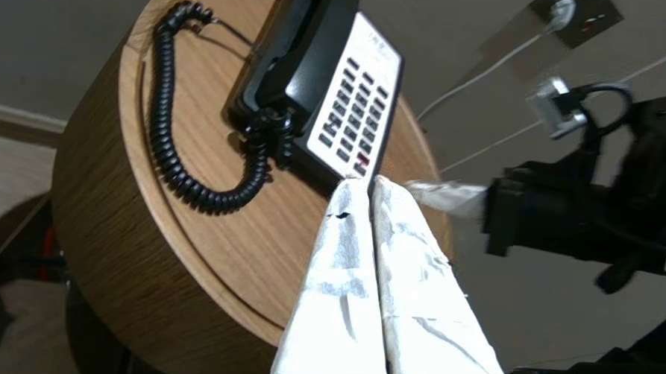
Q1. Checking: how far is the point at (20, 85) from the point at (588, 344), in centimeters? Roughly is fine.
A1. 115

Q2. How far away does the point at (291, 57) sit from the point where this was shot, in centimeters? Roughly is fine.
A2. 42

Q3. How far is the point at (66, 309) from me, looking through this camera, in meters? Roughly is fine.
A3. 0.92

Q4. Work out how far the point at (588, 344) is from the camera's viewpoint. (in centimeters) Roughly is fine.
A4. 94

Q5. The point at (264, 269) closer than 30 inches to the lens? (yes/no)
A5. yes

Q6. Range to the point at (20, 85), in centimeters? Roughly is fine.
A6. 81

